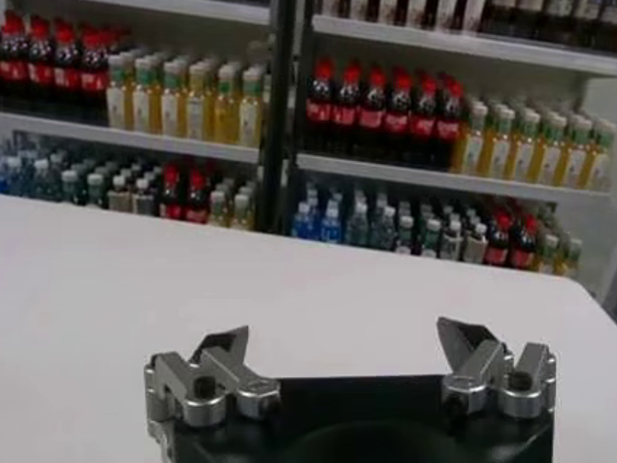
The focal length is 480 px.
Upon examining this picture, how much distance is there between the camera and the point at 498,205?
1483mm

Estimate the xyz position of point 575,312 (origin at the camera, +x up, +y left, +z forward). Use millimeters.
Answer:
(-96, -315, 547)

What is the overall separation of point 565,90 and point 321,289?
4.609 feet

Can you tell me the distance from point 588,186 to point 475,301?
978 millimetres

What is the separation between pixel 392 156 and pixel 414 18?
0.358 m

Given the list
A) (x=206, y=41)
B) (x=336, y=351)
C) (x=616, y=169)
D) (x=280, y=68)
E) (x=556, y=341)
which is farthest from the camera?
(x=206, y=41)

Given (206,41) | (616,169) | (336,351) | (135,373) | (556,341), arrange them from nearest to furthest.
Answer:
1. (135,373)
2. (336,351)
3. (556,341)
4. (616,169)
5. (206,41)

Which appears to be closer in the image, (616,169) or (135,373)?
(135,373)

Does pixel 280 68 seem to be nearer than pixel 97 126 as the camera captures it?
Yes

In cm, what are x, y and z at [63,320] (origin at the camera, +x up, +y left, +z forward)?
(-7.8, 21.6, 43.6)

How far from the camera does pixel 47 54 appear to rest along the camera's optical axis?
130.2 cm

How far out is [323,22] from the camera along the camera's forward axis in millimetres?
1185

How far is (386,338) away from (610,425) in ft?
0.656

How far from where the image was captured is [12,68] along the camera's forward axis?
1.313 m

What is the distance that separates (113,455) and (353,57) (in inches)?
54.50

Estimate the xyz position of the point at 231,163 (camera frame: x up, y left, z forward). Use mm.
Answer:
(218, 244, 1560)

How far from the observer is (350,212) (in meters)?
1.405

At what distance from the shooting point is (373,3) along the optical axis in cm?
122.5

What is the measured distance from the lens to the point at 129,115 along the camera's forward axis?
1338mm

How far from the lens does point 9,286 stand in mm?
474

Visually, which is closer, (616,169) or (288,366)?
(288,366)

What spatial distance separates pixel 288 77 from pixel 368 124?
259mm

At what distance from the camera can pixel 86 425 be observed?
1.099 feet
